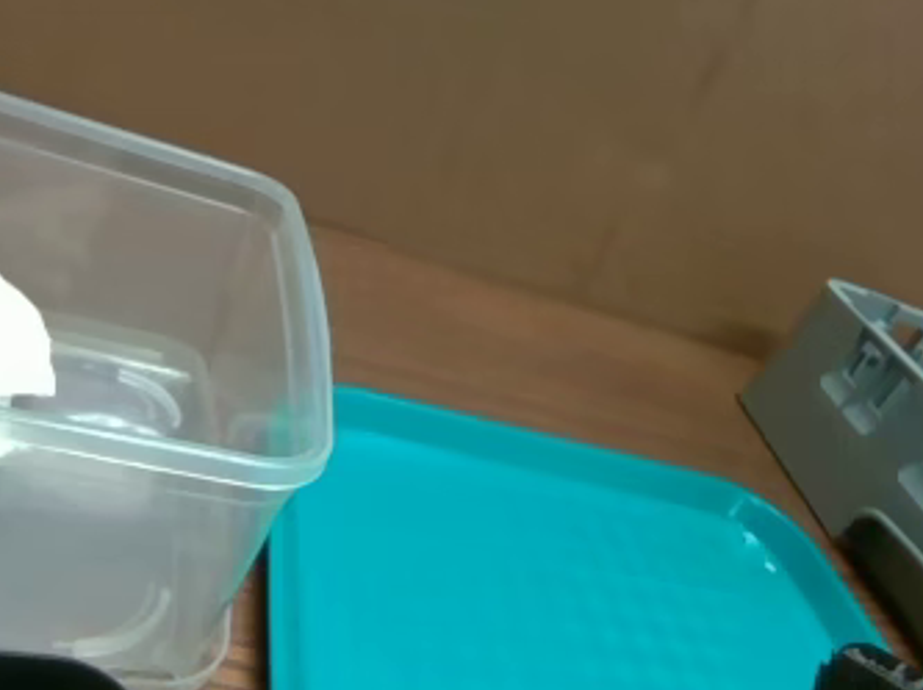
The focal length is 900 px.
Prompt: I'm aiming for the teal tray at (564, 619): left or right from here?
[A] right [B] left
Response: A

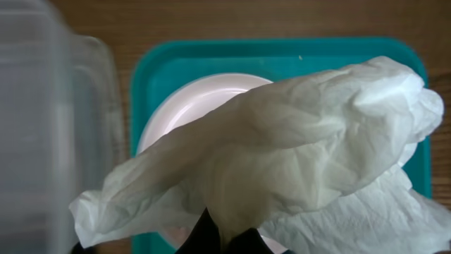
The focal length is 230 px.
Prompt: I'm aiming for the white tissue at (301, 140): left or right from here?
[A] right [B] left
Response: A

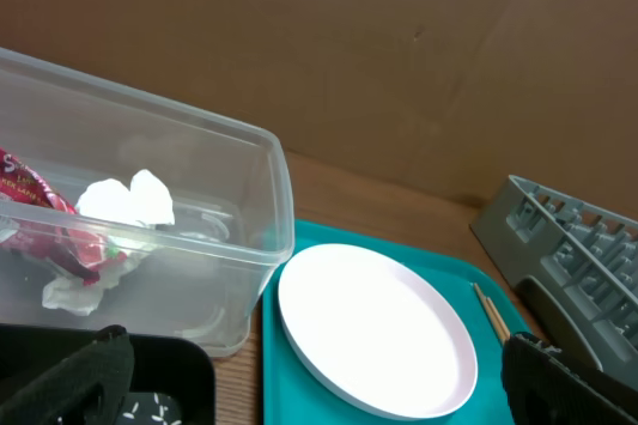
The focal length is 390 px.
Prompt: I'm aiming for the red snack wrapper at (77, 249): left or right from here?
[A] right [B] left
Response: B

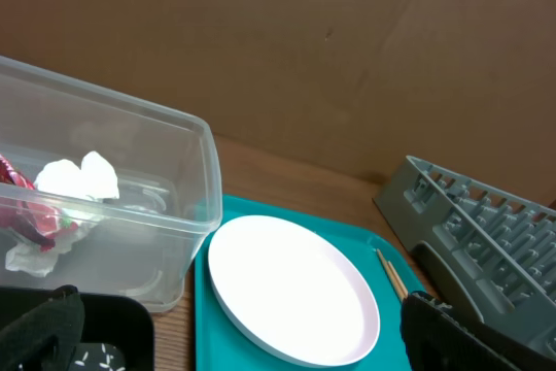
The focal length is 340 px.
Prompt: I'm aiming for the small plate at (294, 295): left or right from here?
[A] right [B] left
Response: A

